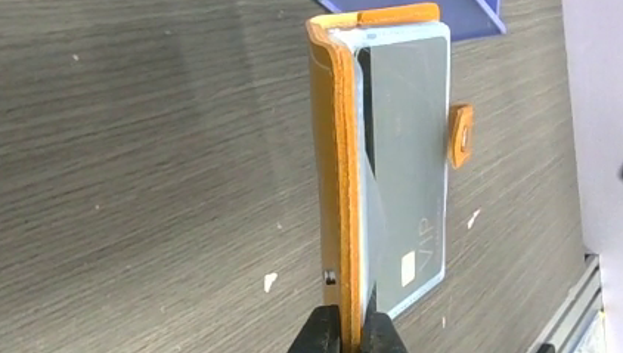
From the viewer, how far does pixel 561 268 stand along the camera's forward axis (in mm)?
654

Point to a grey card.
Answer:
[406,152]

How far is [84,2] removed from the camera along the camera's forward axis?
240 millimetres

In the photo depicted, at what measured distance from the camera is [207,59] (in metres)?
0.284

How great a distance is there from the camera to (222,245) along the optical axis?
11.16 inches

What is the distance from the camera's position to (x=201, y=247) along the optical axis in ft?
0.897

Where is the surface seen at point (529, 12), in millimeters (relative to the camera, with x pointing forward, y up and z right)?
(601, 153, 205)

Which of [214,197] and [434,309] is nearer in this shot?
[214,197]

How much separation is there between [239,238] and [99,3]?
4.40 inches

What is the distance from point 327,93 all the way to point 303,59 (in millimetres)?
218

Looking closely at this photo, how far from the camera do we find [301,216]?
0.327 meters

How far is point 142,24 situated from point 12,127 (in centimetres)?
6.9

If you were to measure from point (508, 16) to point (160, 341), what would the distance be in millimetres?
435

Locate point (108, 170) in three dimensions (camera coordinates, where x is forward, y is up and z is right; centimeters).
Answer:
(24.2, 0.2, -7.5)

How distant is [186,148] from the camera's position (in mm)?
272

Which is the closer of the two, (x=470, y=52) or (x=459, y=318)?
(x=459, y=318)

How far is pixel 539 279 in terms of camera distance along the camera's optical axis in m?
0.598

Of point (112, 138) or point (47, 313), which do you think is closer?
point (47, 313)
